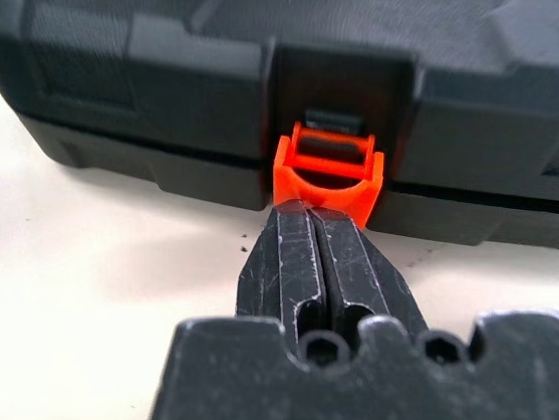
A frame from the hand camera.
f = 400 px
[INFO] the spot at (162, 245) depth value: 5.3 inches
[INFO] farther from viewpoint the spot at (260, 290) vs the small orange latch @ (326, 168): the small orange latch @ (326, 168)
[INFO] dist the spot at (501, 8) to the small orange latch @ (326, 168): 2.7 inches
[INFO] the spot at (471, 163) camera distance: 4.1 inches
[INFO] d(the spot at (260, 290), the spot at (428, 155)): 2.5 inches
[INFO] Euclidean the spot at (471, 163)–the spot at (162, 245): 3.9 inches
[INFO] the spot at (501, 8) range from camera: 4.4 inches
